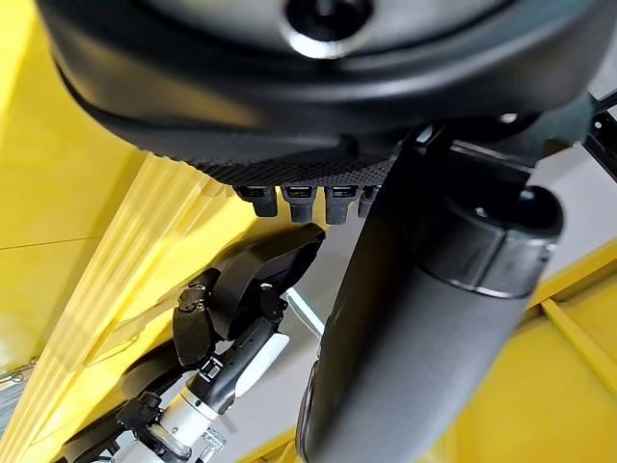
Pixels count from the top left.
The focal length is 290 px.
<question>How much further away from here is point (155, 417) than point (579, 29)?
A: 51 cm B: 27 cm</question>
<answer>B</answer>
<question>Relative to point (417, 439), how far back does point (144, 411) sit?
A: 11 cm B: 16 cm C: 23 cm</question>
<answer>C</answer>
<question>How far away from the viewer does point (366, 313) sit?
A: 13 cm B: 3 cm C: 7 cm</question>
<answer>C</answer>
